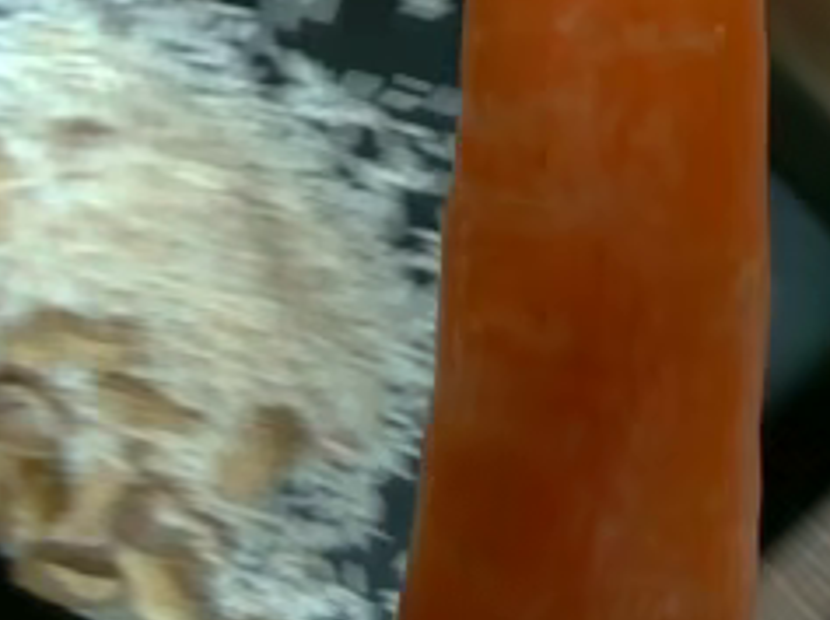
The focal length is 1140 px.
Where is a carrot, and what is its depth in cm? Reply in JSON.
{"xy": [583, 278], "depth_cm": 7.6}
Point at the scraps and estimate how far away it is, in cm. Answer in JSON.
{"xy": [92, 418], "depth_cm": 22.5}
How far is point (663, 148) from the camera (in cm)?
7.7
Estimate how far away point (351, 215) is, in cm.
21.9
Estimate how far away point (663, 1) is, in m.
0.079
